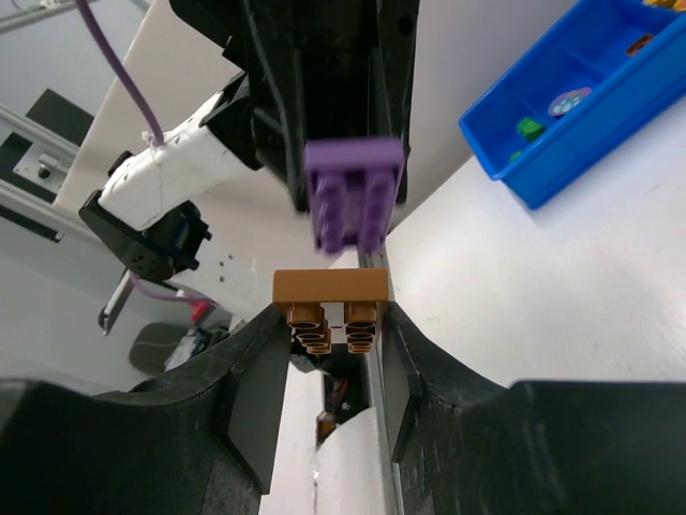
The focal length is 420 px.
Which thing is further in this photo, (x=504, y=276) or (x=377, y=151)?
(x=504, y=276)

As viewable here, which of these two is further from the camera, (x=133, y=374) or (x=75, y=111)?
(x=133, y=374)

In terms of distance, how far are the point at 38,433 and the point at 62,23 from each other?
234.5cm

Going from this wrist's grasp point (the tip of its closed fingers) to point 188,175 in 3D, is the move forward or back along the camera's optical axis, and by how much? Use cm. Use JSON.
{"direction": "forward", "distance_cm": 22.8}

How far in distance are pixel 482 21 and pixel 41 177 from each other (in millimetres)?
995

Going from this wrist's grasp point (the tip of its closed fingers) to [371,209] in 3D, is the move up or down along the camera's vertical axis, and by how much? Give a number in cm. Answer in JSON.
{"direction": "up", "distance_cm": 3.4}

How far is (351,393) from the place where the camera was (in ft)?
2.199

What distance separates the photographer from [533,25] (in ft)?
2.196

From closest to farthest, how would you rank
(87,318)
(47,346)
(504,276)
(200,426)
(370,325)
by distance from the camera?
(200,426) < (370,325) < (504,276) < (47,346) < (87,318)

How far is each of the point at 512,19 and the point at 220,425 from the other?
2.525ft

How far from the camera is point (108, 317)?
100.8 cm

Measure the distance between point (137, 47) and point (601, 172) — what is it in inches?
27.73

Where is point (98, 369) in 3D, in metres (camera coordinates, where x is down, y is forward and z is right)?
(0.735, 2.663, -1.627)

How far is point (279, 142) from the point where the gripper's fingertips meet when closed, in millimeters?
99

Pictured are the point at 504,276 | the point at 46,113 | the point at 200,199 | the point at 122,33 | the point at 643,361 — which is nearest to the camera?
the point at 643,361

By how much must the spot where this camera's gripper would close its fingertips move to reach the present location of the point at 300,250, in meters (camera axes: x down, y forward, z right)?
(-0.028, 0.783, -0.109)

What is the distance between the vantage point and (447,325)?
0.590m

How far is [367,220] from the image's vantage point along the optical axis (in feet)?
0.491

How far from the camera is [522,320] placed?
49.5 cm

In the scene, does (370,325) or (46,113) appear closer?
(370,325)

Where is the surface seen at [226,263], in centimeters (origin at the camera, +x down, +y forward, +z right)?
(1.1, 54.0, -16.1)

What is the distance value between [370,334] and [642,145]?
19.87 inches

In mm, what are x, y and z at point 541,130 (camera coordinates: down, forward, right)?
(-174, 586, 265)

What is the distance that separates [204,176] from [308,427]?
0.517m

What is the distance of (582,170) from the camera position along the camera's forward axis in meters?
0.527

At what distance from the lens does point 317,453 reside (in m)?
0.671

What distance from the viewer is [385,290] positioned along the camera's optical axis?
0.115 metres
